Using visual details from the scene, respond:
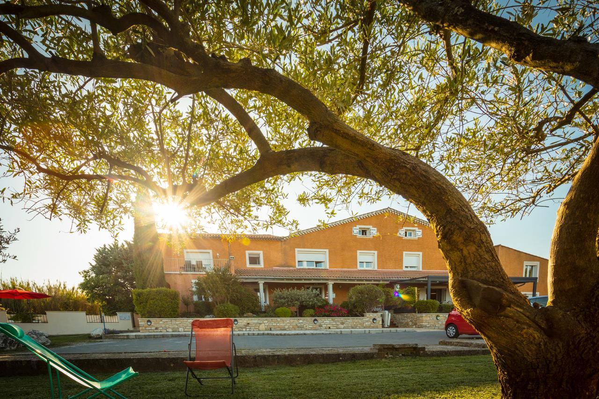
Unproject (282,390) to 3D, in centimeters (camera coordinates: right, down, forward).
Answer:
(-21, 242, 445)

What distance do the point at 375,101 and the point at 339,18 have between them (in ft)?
4.37

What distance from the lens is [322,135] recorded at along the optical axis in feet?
10.1

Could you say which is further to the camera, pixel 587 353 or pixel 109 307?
pixel 109 307

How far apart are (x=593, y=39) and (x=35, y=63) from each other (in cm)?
605

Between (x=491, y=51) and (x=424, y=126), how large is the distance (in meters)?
1.32

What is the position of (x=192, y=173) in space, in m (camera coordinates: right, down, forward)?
(-2.01, -0.49, 6.59)

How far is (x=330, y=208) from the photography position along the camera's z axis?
6426mm

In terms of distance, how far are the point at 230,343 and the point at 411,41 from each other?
5.17 meters

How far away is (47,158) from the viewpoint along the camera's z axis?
602 cm

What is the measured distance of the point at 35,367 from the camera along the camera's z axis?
5.73 m

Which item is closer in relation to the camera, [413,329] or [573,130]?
[573,130]

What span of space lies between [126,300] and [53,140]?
19396mm

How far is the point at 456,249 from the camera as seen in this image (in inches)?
110

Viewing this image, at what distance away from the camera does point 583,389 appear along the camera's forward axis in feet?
8.32

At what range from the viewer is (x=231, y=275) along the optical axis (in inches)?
751

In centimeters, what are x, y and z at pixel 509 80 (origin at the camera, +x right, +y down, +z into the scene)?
(298, -170, 499)

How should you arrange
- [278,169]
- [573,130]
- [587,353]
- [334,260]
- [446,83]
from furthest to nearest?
1. [334,260]
2. [573,130]
3. [446,83]
4. [278,169]
5. [587,353]

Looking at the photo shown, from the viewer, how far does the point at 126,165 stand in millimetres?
5562

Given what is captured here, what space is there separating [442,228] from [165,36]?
3.05m

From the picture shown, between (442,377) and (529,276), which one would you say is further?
(529,276)

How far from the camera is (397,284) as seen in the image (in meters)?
26.4

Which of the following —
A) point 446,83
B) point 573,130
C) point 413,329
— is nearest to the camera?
point 446,83
